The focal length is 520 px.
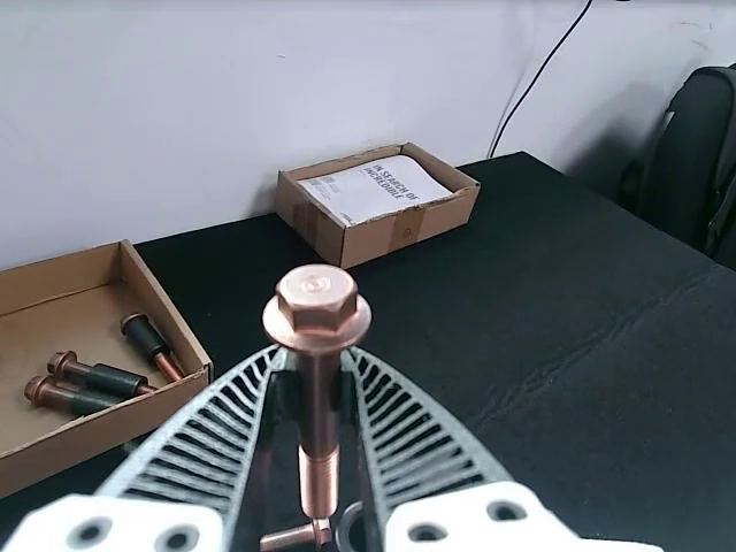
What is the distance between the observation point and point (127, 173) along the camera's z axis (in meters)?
0.430

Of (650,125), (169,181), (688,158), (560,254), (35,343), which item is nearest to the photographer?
(35,343)

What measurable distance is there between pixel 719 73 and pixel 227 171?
79.4 centimetres

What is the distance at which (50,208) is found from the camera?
1.346ft

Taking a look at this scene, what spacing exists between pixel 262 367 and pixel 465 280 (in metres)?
0.418

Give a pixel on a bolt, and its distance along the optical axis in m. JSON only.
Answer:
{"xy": [315, 308], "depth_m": 0.102}

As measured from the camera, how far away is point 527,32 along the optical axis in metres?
0.633

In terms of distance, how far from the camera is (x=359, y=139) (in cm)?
55.8

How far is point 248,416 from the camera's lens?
97 mm

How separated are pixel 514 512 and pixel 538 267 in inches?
20.06

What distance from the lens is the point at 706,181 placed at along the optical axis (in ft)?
2.677

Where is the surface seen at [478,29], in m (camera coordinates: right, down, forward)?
(0.133, -0.262, 0.576)

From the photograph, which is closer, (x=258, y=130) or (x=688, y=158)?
(x=258, y=130)

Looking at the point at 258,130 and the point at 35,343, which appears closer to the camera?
the point at 35,343

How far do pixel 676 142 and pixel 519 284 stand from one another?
17.61 inches

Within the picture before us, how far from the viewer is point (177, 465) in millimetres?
86

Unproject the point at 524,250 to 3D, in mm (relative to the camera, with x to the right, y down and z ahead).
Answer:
(184, -20, 578)

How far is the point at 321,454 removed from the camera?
0.131m
